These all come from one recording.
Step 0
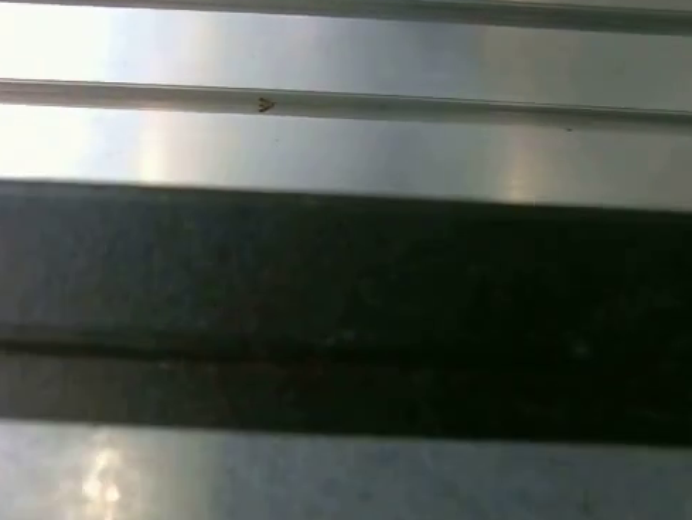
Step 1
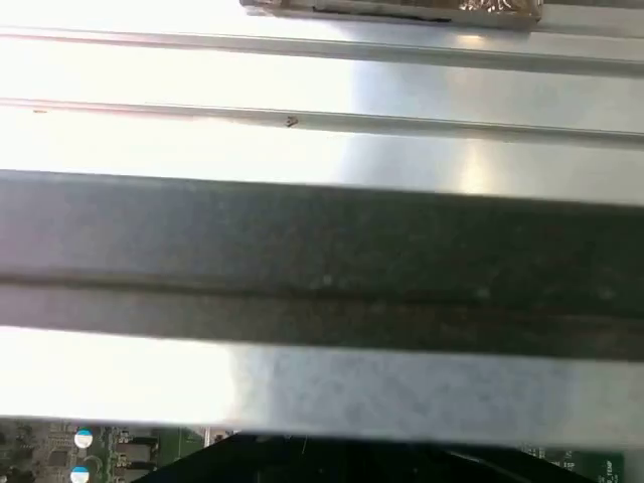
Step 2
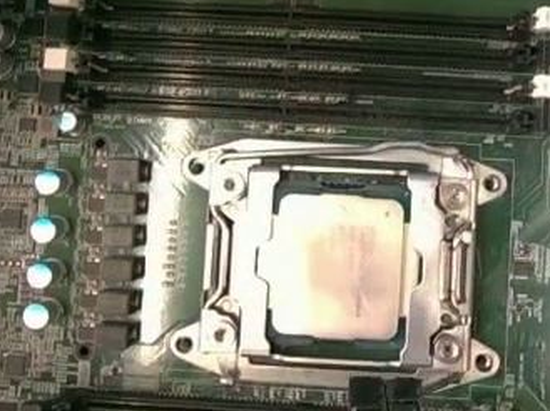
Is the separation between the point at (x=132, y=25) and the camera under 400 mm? Yep.
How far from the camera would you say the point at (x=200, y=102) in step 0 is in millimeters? 209 mm.
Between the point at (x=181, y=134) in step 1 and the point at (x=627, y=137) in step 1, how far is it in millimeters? 241 mm.
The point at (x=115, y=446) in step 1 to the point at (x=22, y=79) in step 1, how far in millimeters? 192 mm.
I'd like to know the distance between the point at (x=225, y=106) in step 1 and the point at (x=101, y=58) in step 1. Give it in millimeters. 72 mm.
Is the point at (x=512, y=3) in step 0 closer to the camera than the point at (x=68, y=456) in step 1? Nope.
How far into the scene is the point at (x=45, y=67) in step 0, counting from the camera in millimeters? 203 mm.
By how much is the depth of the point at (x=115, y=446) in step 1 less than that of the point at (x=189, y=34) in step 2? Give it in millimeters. 41 mm.
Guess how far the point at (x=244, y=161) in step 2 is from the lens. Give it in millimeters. 212 mm.
